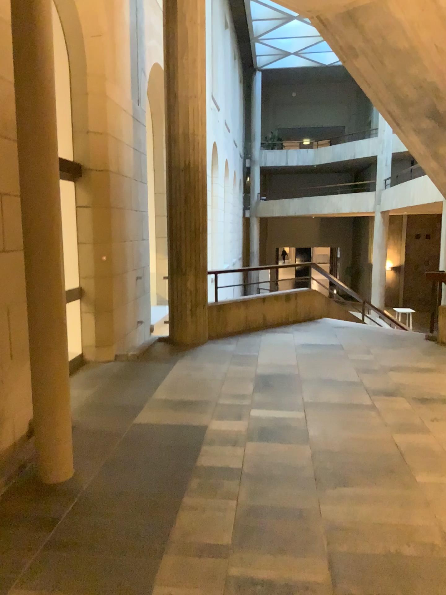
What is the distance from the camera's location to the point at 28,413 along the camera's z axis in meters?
3.61

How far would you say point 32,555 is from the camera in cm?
229

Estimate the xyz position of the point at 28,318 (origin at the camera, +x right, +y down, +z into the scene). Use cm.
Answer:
(-117, 17, 300)

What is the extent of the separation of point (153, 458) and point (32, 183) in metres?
1.89

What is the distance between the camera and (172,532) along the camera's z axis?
249cm

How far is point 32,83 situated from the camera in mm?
2768

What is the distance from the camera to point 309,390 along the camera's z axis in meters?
4.66

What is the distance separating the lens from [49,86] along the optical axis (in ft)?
8.98

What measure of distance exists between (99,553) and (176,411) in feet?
5.98

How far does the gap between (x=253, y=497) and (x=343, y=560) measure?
2.13ft

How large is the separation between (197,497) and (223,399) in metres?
1.62

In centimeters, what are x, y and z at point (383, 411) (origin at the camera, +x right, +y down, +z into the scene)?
(134, 100, 412)

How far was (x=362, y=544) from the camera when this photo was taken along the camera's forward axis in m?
2.41

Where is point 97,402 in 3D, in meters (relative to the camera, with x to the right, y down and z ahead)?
(-1.09, 0.97, 4.32)

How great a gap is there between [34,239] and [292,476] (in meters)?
2.10

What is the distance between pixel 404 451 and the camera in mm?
3398

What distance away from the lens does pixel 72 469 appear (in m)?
3.08
